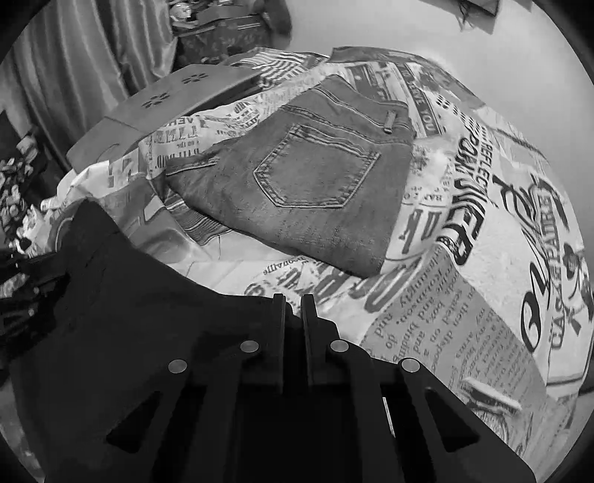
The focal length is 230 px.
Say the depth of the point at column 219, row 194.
8.6 inches
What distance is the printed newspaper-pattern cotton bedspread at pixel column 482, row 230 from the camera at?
5.9 inches
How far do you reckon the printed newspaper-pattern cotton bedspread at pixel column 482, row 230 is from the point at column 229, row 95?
22.4 inches
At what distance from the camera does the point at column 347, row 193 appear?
8.2 inches
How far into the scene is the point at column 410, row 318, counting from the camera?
5.4 inches
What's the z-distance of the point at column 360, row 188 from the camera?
8.2 inches
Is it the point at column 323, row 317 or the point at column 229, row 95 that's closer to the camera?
the point at column 323, row 317
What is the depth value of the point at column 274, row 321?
3.5 inches
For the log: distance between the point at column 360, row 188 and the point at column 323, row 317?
5.3 inches
